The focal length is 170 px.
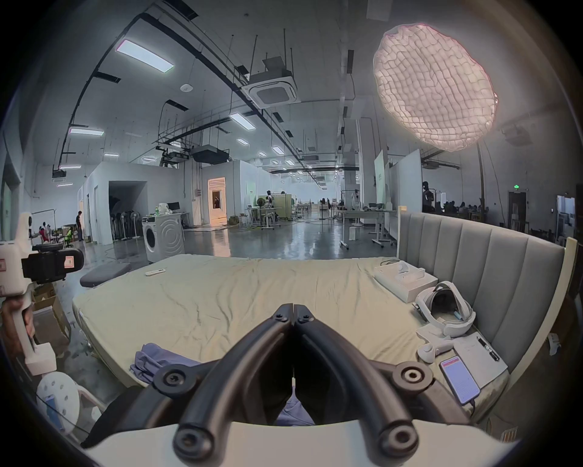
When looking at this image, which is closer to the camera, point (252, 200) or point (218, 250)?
point (218, 250)

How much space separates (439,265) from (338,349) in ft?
2.841

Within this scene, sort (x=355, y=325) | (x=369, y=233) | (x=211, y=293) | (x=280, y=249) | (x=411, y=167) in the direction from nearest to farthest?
(x=355, y=325) < (x=211, y=293) < (x=411, y=167) < (x=280, y=249) < (x=369, y=233)

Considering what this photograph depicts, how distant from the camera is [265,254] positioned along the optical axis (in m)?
3.212

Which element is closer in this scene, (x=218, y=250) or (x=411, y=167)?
(x=411, y=167)

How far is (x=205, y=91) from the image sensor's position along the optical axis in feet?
13.335

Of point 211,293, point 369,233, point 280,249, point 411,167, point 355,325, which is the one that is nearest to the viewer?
point 355,325

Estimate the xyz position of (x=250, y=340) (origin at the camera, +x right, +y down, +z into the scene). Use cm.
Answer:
(-1.9, 4.9, 6.8)

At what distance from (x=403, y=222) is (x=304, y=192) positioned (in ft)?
21.207

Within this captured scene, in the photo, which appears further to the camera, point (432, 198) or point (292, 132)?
point (292, 132)

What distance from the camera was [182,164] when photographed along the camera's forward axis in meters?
6.678

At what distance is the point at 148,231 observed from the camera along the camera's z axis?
7.680ft

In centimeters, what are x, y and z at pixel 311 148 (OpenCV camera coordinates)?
(94.7, -395.7, 735.8)

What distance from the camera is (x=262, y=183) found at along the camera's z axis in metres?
7.503

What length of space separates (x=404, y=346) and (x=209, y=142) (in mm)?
8620

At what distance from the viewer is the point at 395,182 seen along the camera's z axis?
3.411m

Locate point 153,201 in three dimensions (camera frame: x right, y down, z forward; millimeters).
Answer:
(-5617, -1318, 5520)

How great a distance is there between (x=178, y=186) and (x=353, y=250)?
790.8cm

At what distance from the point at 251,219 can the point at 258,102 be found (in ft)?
15.351

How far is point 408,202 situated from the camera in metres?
2.726

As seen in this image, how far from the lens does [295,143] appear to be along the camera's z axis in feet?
24.465

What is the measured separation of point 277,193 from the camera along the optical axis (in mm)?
7267

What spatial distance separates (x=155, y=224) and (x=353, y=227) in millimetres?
4010
